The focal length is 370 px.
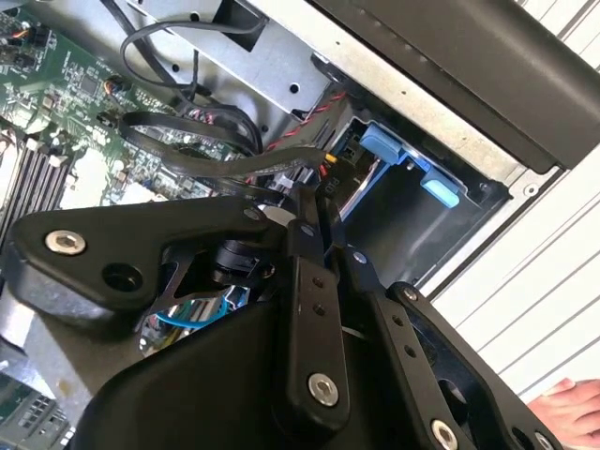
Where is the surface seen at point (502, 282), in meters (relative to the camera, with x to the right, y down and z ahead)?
(0.187, 0.055, 0.339)

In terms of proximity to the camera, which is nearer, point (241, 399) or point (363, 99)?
point (241, 399)

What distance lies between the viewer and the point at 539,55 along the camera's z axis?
123mm

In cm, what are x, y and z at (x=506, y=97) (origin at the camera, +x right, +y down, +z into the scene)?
(7.1, -4.3, 12.6)

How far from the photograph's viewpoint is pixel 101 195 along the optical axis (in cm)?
32.5

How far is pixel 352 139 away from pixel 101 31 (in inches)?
9.55

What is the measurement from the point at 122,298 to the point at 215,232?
3.4cm

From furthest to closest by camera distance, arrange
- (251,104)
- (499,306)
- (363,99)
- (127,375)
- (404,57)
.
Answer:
(499,306) → (251,104) → (363,99) → (404,57) → (127,375)

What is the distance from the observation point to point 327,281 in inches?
3.80

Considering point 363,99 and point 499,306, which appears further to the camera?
point 499,306

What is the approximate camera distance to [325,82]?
0.194m

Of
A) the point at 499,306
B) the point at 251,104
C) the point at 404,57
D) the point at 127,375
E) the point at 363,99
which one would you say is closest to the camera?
the point at 127,375

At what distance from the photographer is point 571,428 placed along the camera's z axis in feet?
1.756

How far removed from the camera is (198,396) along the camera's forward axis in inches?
2.43

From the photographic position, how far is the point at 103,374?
0.214 feet

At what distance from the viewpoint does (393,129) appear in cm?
15.1

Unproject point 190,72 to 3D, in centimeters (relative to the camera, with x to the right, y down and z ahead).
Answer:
(-8.3, -11.7, 28.6)

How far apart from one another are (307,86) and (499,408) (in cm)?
16.6

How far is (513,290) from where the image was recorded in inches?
13.42

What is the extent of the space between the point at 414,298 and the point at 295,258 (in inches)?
1.68

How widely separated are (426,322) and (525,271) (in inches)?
11.03

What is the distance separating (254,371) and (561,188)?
0.321 metres

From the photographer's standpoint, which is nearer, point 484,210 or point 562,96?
point 562,96
